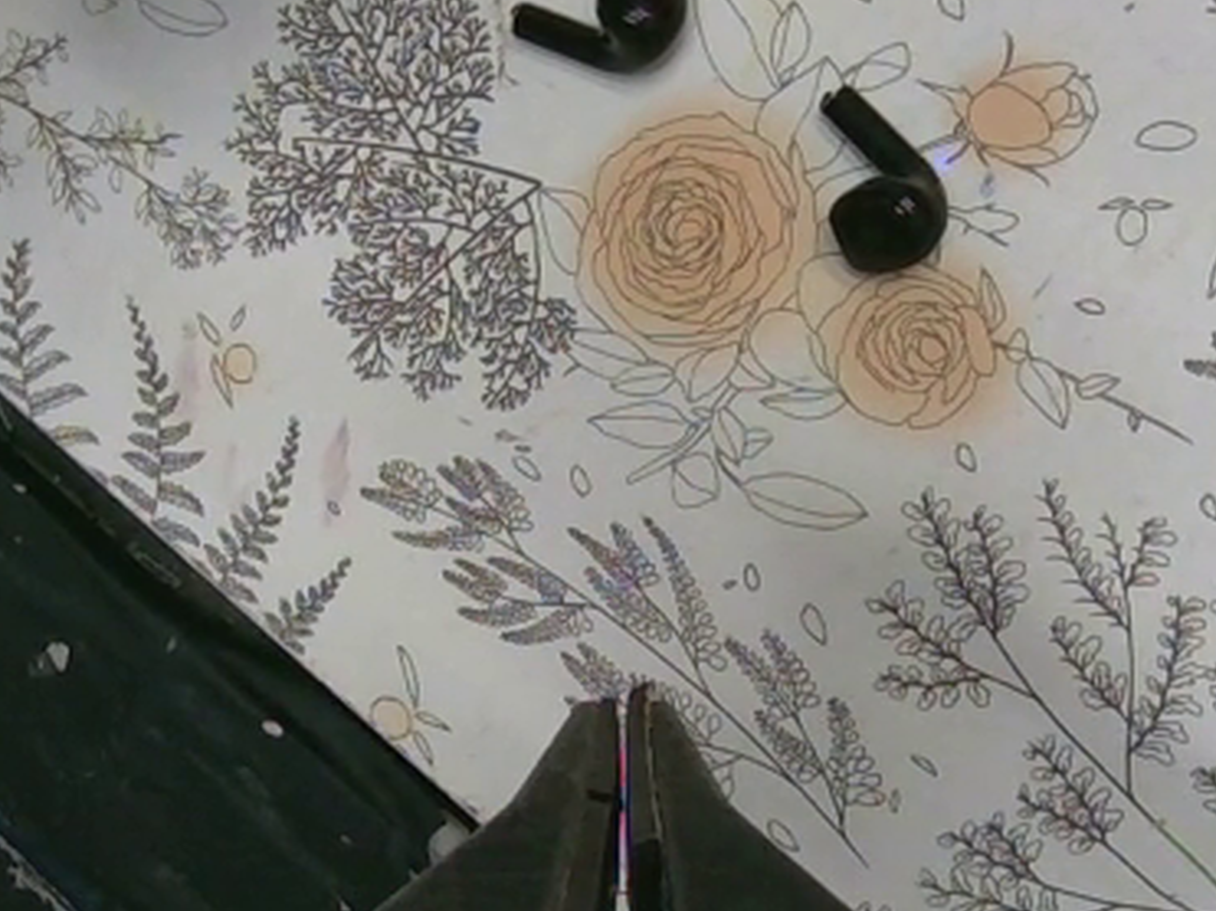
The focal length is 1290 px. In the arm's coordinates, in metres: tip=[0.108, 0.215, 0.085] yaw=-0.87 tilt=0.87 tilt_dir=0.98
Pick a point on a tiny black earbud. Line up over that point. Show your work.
Tiny black earbud: pixel (644, 1)
Going straight down, the gripper lands at: (760, 657)
Error right in the picture ≈ -0.017 m
Error up in the picture ≈ 0.107 m
Picture right, in the arm's axes = (cos(yaw), sin(yaw)) = (cos(-0.87), sin(-0.87)) = (0.645, -0.764)
Picture up, in the arm's axes = (-sin(yaw), cos(yaw)) = (0.764, 0.645)
Move = error right × picture right + error up × picture up = -0.017 × (0.645, -0.764) + 0.107 × (0.764, 0.645) = (0.071, 0.082) m
Goal = tip + move = (0.108, 0.215) + (0.071, 0.082) = (0.179, 0.297) m
Distance to move = √(0.071² + 0.082²) = 0.108 m
Lined up before moving (within 0.02 m)? 0.108 ≥ 0.02, so no
